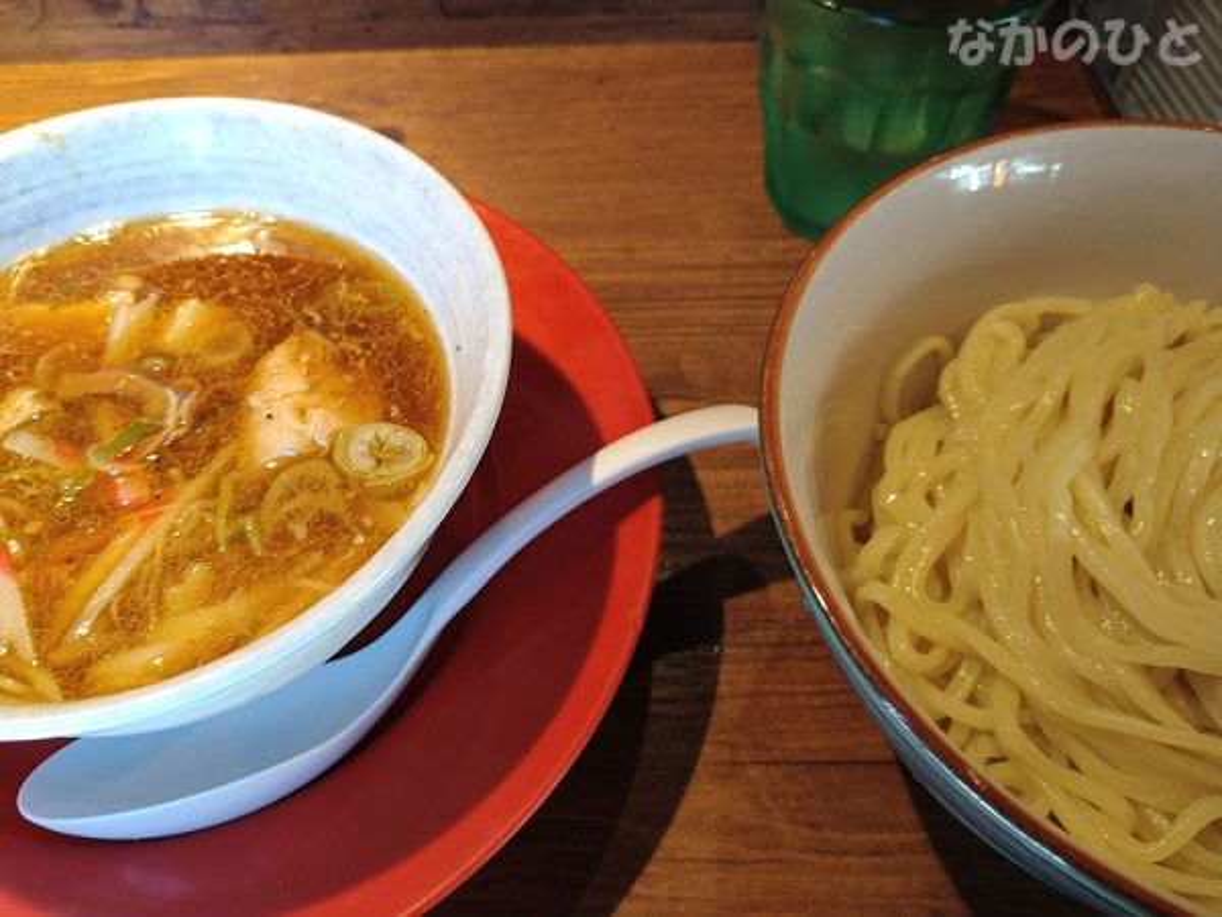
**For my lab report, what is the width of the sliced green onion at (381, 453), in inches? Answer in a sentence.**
The true width of the sliced green onion at (381, 453) is 0.5in.

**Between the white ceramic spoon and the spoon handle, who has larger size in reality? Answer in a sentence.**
Regardless of how they appear in the image, the bigger of the white ceramic spoon and the spoon handle is the white ceramic spoon.

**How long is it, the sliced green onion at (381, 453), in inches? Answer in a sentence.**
The true length of the sliced green onion at (381, 453), not its pixel size, is 0.8in.

